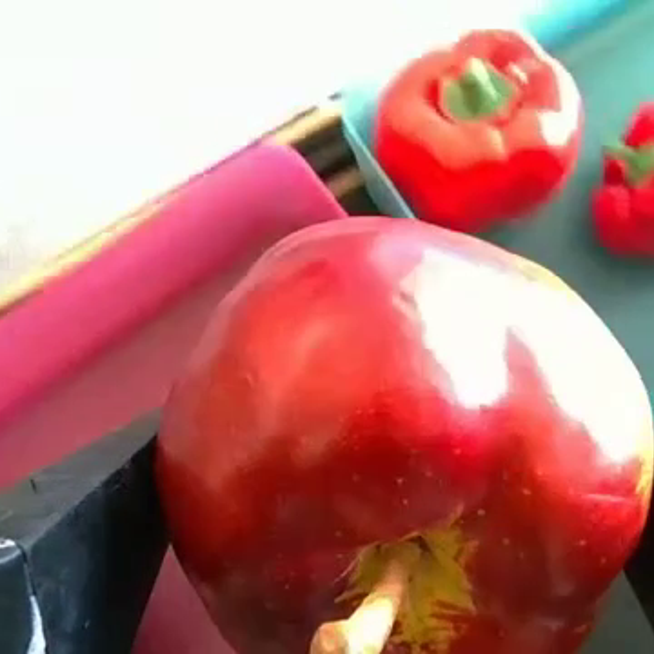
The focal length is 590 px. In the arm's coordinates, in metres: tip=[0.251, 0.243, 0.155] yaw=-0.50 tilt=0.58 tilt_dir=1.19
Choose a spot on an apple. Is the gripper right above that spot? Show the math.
Apple: at (402, 436)
Spot straight below the gripper: (394, 435)
Gap right in the picture: about 0.001 m
Gap up in the picture: about -0.002 m
Picture right, in the arm's axes = (cos(yaw), sin(yaw)) = (cos(-0.50), sin(-0.50)) = (0.878, -0.479)
Picture up, in the arm's axes = (-sin(yaw), cos(yaw)) = (0.479, 0.878)
Move = gap right * picture right + gap up * picture up = 0.001 * (0.878, -0.479) + (-0.002) * (0.479, 0.878) = (0.000, -0.002) m
New position = tip + move = (0.251, 0.243) + (0.000, -0.002) = (0.251, 0.241) m
Distance to move = sqrt(0.000^2 + (-0.002)^2) = 0.002 m
Lined up (within 0.02 m)? 0.002 < 0.02, so yes
